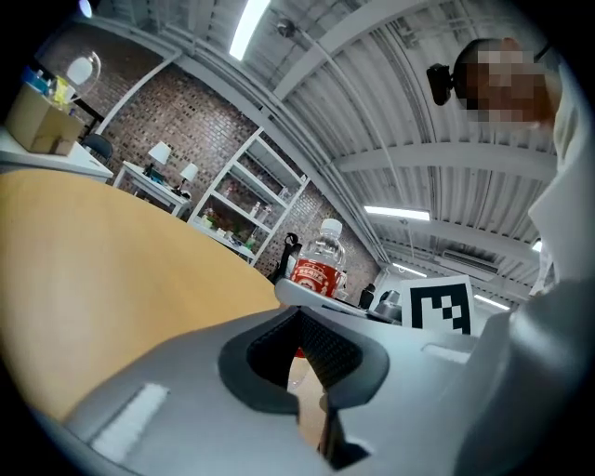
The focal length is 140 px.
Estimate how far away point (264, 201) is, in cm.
234.8
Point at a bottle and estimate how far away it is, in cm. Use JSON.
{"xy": [321, 260], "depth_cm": 16.1}
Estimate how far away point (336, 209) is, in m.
3.391
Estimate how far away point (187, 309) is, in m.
0.221
